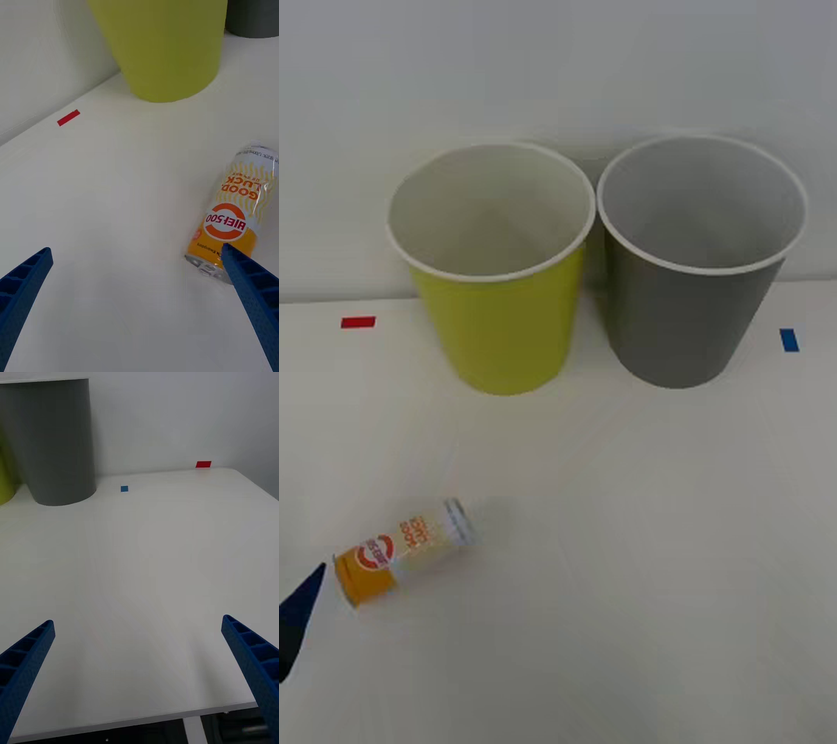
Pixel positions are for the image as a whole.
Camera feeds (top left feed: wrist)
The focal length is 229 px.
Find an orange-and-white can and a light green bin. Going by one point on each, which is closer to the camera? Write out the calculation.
Orange-and-white can: pixel (235, 218), depth ≈ 20.1 cm
Light green bin: pixel (162, 47), depth ≈ 28.4 cm
Depths: 20.1 < 28.4
Answer: orange-and-white can
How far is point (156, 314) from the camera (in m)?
0.23
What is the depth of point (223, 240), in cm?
19.4
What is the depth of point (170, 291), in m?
0.23
